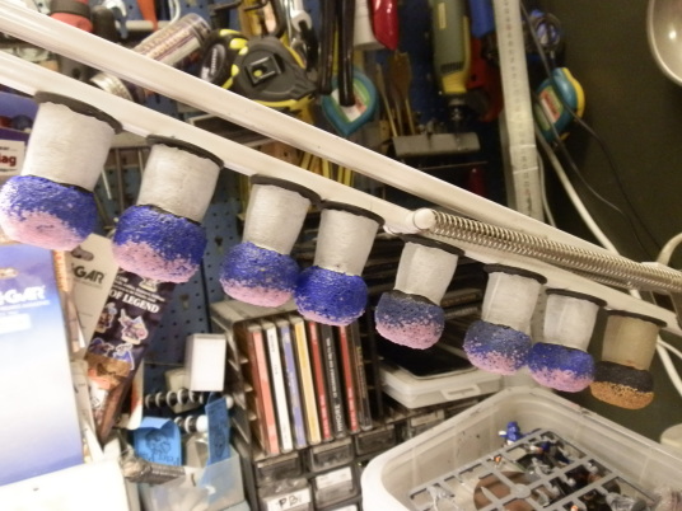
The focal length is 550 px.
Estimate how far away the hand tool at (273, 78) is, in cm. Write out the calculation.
Edges: (230, 86), (315, 86)
Real span parallel to the image plane: about 9.3 cm
Span in the image = 315 - 230 = 85 px
Distance = focal length * real span / span in the image = 550 * 9.3 / 85 = 60.2 cm
